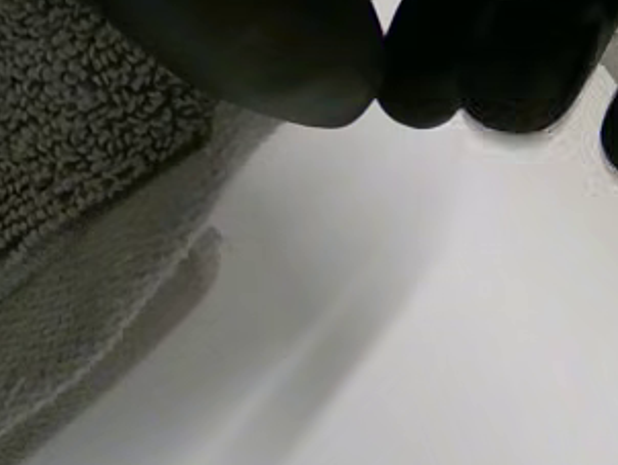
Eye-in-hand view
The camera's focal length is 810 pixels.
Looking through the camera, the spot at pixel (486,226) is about 320 millimeters away.
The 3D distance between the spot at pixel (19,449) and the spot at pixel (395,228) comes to 149 millimeters.
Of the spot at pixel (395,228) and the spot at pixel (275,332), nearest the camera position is the spot at pixel (275,332).
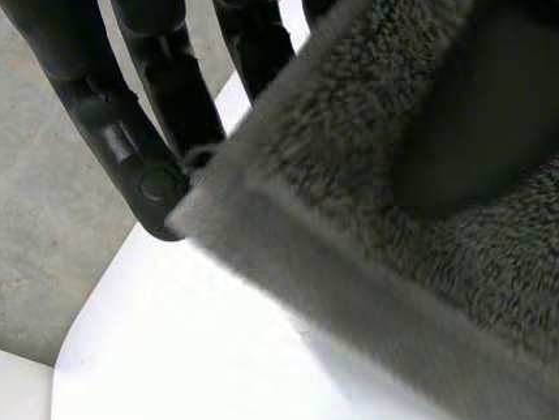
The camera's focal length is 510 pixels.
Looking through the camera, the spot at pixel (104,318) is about 459 millimeters away.
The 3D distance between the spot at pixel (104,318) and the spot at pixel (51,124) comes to 189 millimeters.
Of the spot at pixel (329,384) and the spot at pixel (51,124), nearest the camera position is the spot at pixel (329,384).
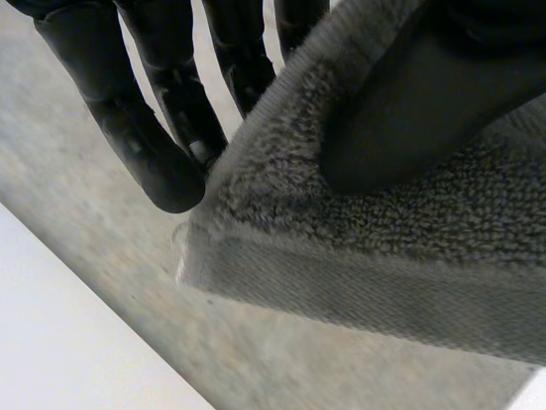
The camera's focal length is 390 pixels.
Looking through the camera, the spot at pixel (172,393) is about 624 millimeters away.
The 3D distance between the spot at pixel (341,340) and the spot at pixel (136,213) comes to 401 millimeters.
